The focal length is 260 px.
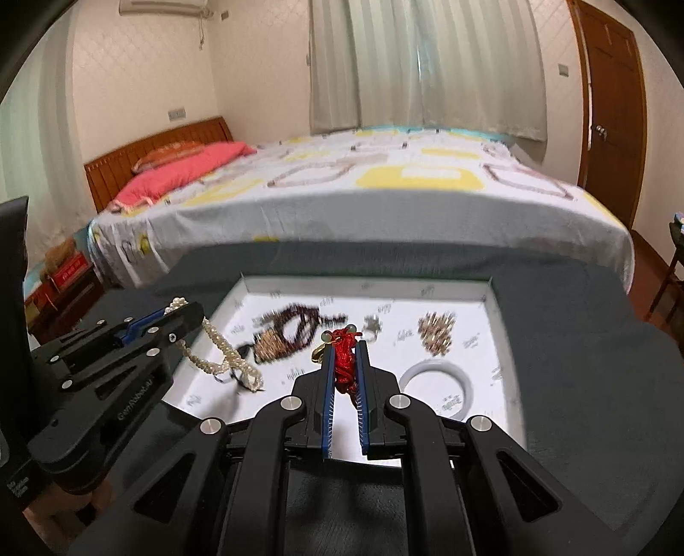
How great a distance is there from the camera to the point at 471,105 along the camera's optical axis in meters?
1.212

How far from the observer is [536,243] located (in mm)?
381

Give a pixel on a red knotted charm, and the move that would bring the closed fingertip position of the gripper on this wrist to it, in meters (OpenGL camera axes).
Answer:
(345, 364), offset (-0.001, 0.002, 0.015)

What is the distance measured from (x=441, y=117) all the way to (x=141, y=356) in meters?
1.824

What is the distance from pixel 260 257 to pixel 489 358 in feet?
1.358

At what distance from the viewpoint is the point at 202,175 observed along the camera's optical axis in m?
1.124

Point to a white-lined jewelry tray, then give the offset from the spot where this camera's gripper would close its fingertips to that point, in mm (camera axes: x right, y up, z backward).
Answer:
(500, 325), offset (156, -3, -101)

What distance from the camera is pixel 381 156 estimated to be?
0.732 metres

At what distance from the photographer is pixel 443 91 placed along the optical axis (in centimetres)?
122.5

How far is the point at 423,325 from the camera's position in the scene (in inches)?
10.41

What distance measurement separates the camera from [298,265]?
0.437 meters

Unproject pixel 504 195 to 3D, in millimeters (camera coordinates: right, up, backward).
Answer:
(279, 160, -380)

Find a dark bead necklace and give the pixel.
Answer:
[295, 329]

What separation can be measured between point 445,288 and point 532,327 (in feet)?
0.403

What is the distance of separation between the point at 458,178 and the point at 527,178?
0.223m

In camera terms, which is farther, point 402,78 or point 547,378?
point 402,78

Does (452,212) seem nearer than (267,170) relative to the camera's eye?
Yes

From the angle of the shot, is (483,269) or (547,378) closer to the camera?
(547,378)

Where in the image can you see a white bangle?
[438,385]

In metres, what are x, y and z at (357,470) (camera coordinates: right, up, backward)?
(0.009, -0.138, -0.163)

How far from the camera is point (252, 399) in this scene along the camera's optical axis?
0.226 meters
